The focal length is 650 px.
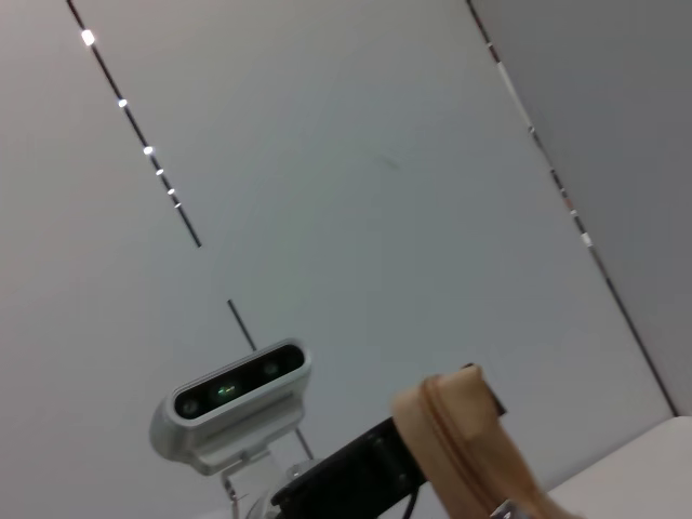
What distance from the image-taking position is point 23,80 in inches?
28.31

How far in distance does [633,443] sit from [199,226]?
0.580 meters

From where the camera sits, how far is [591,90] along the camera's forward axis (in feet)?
2.273

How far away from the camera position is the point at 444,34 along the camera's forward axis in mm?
788

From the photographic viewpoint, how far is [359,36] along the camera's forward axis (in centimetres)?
77.3

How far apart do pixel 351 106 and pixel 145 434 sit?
44.2cm

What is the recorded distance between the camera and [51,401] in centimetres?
72.2

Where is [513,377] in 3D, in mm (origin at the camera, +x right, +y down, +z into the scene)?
(194, 142, 799)

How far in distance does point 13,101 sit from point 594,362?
28.99 inches

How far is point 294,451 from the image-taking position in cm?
76.0

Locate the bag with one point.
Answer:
(465, 448)

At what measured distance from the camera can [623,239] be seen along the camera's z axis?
758mm

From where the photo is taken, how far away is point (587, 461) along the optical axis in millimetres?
807

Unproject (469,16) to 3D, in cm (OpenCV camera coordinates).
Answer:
(14.0, -29.3, 79.2)

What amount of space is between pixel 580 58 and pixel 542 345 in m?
0.335
